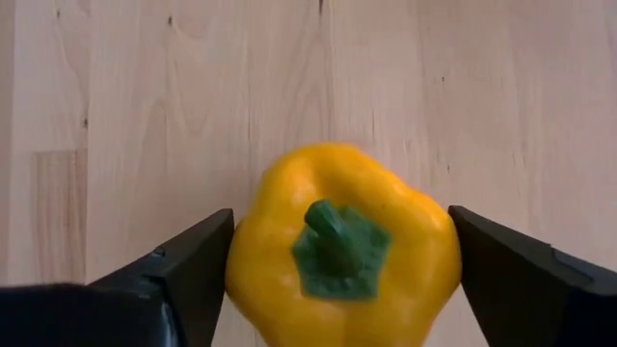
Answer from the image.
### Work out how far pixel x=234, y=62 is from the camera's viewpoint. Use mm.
From where the picture was taken, pixel x=234, y=62 is about 162 millimeters away.

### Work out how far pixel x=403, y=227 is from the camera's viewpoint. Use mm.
From where the picture was taken, pixel x=403, y=227 is about 83 millimeters away.

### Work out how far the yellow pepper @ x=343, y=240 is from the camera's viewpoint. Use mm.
From where the picture was taken, the yellow pepper @ x=343, y=240 is about 81 millimeters away.

